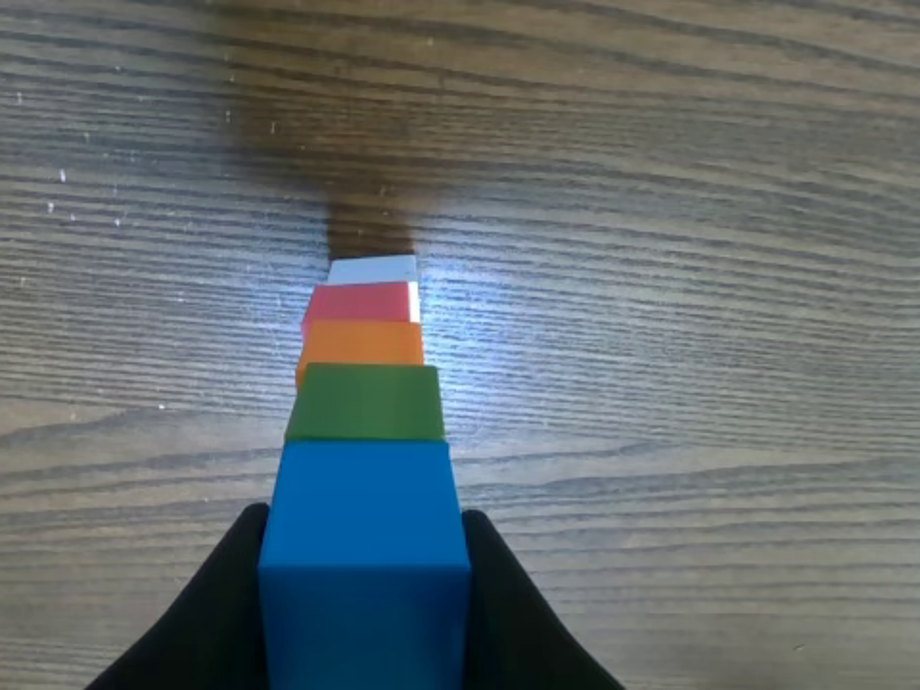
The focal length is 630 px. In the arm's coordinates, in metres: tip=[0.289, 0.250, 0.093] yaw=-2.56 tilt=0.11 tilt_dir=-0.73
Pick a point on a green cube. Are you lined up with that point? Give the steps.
Green cube: at (365, 401)
Spot straight below the gripper: (372, 544)
Offset right in the image ≈ -0.002 m
Offset up in the image ≈ 0.017 m
Image right, in the arm's axes = (cos(yaw), sin(yaw)) = (cos(-2.56), sin(-2.56)) = (-0.836, -0.549)
Image up, in the arm's axes = (-sin(yaw), cos(yaw)) = (0.549, -0.836)
Move = offset right × image right + offset up × image up = -0.002 × (-0.836, -0.549) + 0.017 × (0.549, -0.836) = (0.011, -0.013) m
New position = tip + move = (0.289, 0.250) + (0.011, -0.013) = (0.300, 0.237) m
Distance to move = √(0.011² + (-0.013)²) = 0.017 m
Lined up (within 0.02 m)? 0.017 < 0.02, so yes
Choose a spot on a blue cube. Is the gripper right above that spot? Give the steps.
Blue cube: at (363, 537)
Spot straight below the gripper: (372, 544)
Offset right in the image ≈ -0.001 m
Offset up in the image ≈ 0.014 m
Image right, in the arm's axes = (cos(yaw), sin(yaw)) = (cos(-2.56), sin(-2.56)) = (-0.836, -0.549)
Image up, in the arm's axes = (-sin(yaw), cos(yaw)) = (0.549, -0.836)
Move = offset right × image right + offset up × image up = -0.001 × (-0.836, -0.549) + 0.014 × (0.549, -0.836) = (0.009, -0.011) m
New position = tip + move = (0.289, 0.250) + (0.009, -0.011) = (0.298, 0.239) m
Distance to move = √(0.009² + (-0.011)²) = 0.014 m
Lined up (within 0.02 m)? 0.014 < 0.02, so yes
